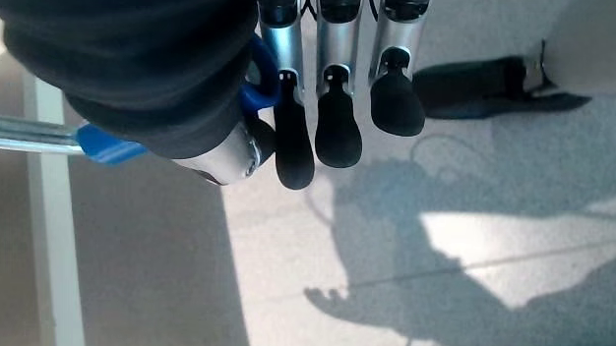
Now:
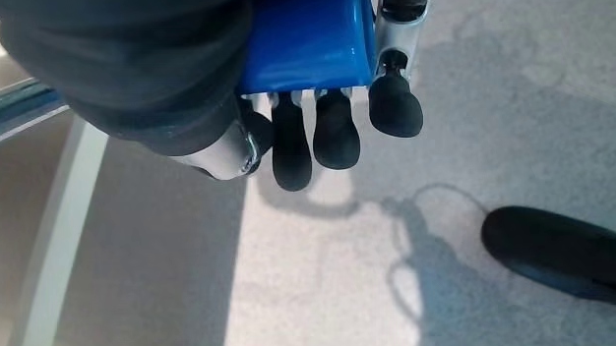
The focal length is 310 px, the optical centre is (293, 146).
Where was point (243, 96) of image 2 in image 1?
on the gripper
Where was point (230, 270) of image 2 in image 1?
[220, 208]
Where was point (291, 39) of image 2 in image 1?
moved
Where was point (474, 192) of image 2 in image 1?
hidden
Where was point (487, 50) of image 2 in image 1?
out of view
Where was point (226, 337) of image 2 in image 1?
[235, 260]
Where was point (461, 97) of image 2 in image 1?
hidden
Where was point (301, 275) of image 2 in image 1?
[279, 189]
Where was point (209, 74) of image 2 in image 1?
on the gripper
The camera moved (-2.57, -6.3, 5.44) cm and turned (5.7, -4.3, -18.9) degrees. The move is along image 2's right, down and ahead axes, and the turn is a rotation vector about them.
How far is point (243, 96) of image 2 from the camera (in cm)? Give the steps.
In image 1: it moves with the camera, so can't triangulate
Estimated depth ≈ 10.9 cm
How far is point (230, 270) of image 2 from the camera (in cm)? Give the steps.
In image 1: (220, 208)
Lens distortion: small
With the camera's turn undone = (220, 208) rotated by (-5.7, 4.3, 18.9) degrees = (221, 215)
Shift in y = 215 − 270 = -55 px
Pixels from centre = 215 − 146 = 69 px
Depth = (focal length × move down − pixels from centre × move ahead) ÷ shift = (310 × (-6.3) − 69 × 5.44) ÷ (-55) = (-1953 − 375.36) ÷ (-55) = -2328.36 ÷ (-55) = 42.3 cm
